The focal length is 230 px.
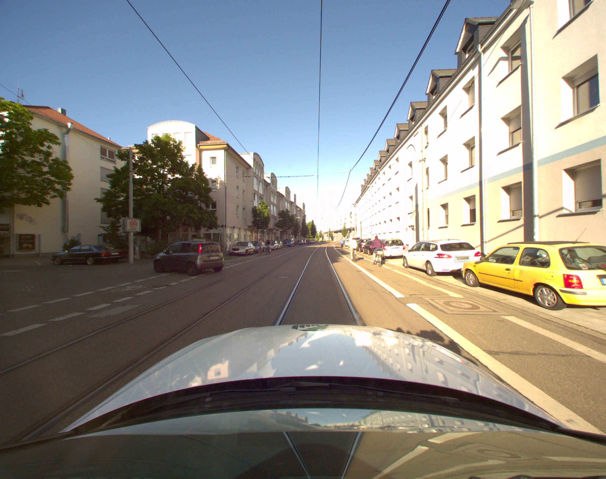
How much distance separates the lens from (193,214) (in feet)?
65.3

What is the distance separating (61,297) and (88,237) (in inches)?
1152

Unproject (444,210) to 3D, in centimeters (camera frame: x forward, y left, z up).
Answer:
(1536, -928, 184)

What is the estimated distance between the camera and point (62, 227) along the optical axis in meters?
25.2

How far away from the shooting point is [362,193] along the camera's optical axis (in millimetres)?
46884

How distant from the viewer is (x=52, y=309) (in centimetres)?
516

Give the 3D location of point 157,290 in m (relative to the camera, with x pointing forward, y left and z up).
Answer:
(7.03, 4.65, -1.61)

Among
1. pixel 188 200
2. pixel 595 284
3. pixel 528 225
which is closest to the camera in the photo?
pixel 595 284

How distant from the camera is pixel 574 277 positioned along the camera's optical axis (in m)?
4.45

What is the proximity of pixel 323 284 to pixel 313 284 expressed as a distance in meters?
0.33

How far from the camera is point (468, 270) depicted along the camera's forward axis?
23.9 ft

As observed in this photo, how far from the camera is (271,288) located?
717 centimetres

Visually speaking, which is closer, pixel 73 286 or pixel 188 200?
pixel 73 286

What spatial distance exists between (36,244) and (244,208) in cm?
2197

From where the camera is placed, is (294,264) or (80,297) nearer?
(80,297)

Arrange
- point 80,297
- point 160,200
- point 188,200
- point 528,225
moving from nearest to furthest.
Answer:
1. point 80,297
2. point 528,225
3. point 160,200
4. point 188,200

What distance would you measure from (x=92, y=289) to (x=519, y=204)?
54.1 ft

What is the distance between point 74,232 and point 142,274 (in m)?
25.5

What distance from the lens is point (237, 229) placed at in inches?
1268

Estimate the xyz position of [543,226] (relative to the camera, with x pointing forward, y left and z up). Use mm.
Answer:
(8297, -8664, 440)

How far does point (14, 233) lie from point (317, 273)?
30.8 m

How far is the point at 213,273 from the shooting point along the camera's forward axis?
34.4ft
